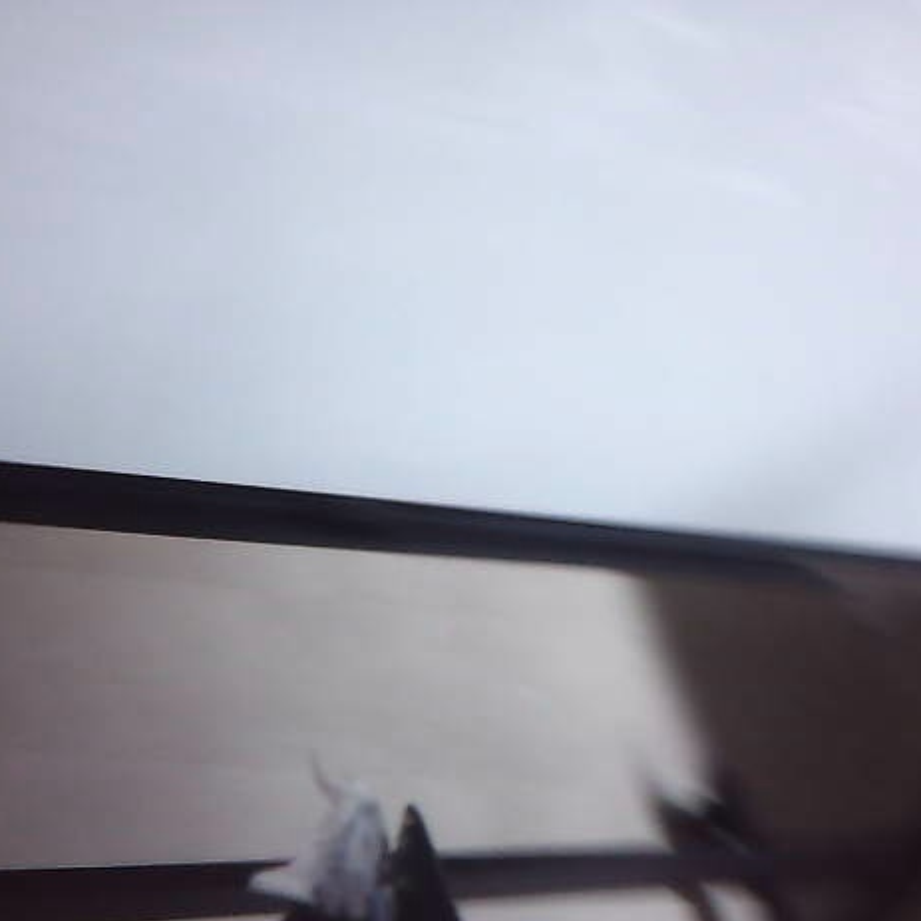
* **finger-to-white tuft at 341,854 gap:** 0.010 metres
